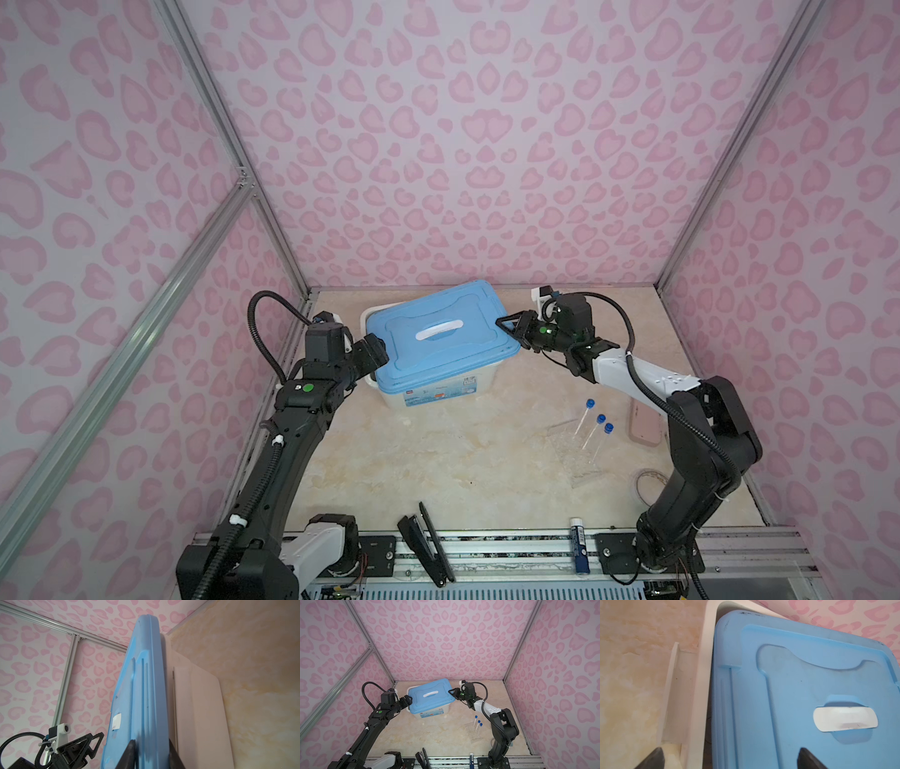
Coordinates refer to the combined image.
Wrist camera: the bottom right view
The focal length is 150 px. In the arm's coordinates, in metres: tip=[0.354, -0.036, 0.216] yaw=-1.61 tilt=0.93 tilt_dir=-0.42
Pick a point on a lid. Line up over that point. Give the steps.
Lid: pixel (812, 674)
Going straight down, the gripper lands at: (706, 751)
Error right in the image ≈ 0.129 m
Error up in the image ≈ 0.077 m
Image right, in the arm's axes = (cos(yaw), sin(yaw)) = (cos(-1.61), sin(-1.61)) = (-0.039, -0.999)
Image up, in the arm's axes = (-sin(yaw), cos(yaw)) = (0.999, -0.039)
Move = error right × image right + error up × image up = 0.129 × (-0.039, -0.999) + 0.077 × (0.999, -0.039) = (0.072, -0.132) m
New position = tip + move = (0.354, -0.036) + (0.072, -0.132) = (0.426, -0.168) m
Distance to move = √(0.072² + (-0.132)²) = 0.150 m
Lined up before moving (within 0.02 m)? 0.150 ≥ 0.02, so no
